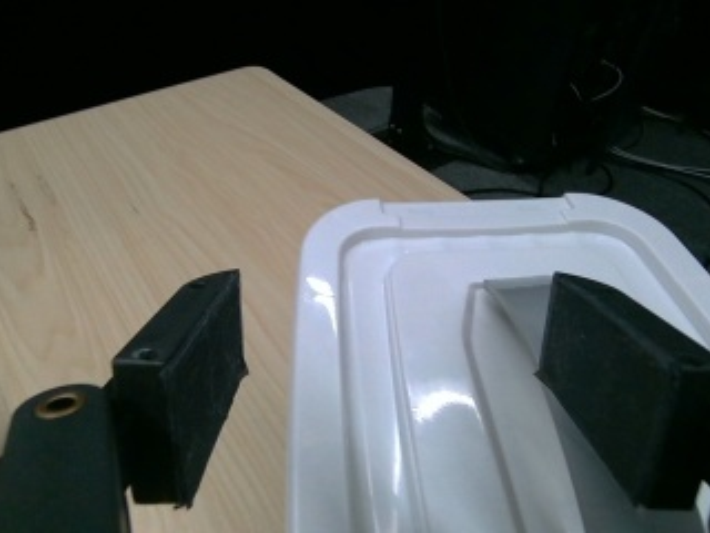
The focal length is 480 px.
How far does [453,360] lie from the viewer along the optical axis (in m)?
0.170

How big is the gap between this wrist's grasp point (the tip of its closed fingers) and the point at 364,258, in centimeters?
9.8

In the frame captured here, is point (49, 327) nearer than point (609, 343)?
No

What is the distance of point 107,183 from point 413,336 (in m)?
0.402

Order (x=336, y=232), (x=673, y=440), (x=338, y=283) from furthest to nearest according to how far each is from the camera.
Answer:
(x=336, y=232), (x=338, y=283), (x=673, y=440)

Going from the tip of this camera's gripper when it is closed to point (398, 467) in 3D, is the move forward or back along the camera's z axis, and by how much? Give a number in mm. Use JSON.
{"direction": "forward", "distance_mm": 35}

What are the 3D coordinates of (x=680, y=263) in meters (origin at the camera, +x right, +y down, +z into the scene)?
(0.137, -0.001, 0.204)

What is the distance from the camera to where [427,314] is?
18.4 cm

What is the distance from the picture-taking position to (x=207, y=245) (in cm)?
40.2

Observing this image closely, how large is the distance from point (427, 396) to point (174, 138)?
1.521 ft

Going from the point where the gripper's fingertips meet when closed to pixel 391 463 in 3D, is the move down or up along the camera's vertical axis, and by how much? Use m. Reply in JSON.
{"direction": "down", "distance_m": 0.054}

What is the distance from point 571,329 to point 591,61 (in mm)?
1799

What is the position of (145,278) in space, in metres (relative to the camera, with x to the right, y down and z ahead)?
(-0.164, 0.010, 0.373)

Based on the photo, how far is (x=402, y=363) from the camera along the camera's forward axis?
0.169 metres

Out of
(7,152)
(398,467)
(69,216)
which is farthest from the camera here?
(7,152)

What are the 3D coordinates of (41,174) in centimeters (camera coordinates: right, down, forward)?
(-31.2, -9.1, 47.0)

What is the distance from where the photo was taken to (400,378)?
16.5 cm

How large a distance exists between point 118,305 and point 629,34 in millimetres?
1807

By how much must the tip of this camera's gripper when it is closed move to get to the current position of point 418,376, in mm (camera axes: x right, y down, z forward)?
(15, 31, 52)

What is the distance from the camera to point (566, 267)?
212 millimetres

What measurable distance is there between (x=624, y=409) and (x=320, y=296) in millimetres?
123

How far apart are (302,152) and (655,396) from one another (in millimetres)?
473

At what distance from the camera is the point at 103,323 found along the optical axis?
341mm

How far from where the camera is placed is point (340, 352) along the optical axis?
170 mm

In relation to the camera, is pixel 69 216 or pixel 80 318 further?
pixel 69 216

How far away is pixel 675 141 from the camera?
6.250 ft

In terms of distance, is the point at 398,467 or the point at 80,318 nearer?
the point at 398,467
